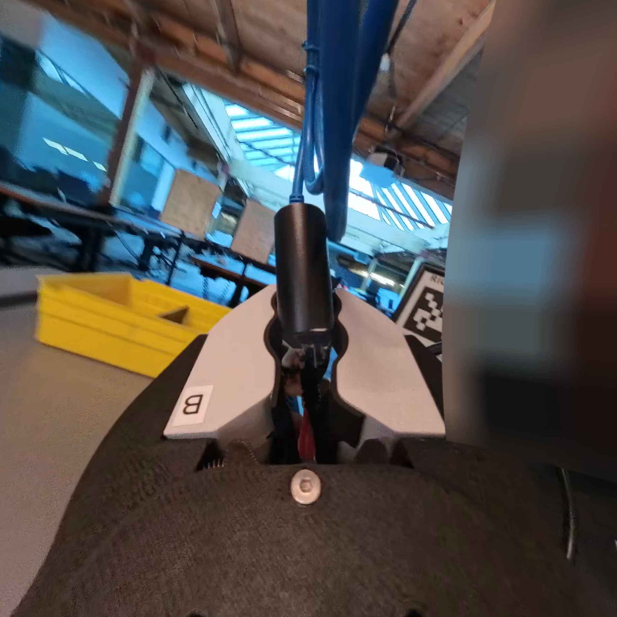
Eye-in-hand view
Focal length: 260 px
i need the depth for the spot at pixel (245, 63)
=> 373.2cm
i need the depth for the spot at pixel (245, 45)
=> 349.4cm
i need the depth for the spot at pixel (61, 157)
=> 429.3cm
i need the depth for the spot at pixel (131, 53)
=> 360.7cm
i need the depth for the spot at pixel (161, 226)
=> 417.2cm
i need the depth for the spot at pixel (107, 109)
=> 472.4cm
